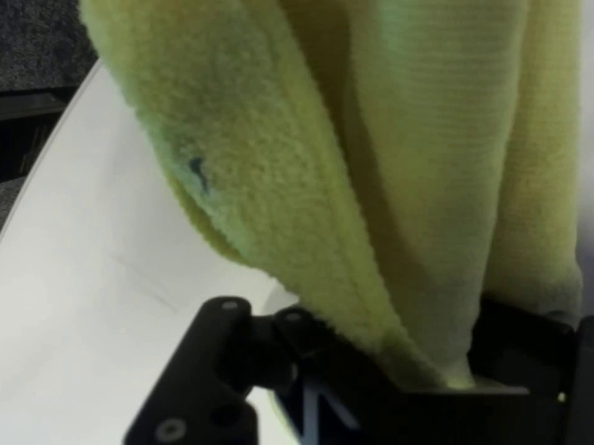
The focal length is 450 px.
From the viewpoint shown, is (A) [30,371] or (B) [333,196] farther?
(A) [30,371]

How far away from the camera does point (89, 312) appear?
0.210 meters

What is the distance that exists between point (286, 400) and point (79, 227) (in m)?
0.122

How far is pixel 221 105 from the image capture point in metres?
0.092

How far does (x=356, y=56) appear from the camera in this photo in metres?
0.107

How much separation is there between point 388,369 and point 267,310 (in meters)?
0.085

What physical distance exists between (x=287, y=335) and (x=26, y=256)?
0.150 m

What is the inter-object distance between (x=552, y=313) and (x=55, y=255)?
0.634 ft

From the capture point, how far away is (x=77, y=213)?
19.0 centimetres

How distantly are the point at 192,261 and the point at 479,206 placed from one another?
117mm

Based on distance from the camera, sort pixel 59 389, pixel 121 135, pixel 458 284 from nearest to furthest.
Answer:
1. pixel 458 284
2. pixel 121 135
3. pixel 59 389

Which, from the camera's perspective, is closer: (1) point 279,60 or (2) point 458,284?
(1) point 279,60

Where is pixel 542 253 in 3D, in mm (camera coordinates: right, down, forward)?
(67, 8, 121)

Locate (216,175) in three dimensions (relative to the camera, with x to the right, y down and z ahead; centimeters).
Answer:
(-1.7, -1.0, 9.7)

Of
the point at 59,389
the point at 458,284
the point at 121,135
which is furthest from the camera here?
the point at 59,389

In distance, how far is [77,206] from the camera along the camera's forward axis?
0.620 feet

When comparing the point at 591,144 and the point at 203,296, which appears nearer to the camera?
the point at 591,144

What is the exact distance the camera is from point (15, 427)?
0.851 ft

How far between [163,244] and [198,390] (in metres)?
0.100

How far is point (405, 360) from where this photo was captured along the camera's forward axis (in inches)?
4.02

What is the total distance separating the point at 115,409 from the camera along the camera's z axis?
23.0cm

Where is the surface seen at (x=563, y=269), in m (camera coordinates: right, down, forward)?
(0.075, 0.013, 0.124)

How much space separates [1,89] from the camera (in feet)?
3.594
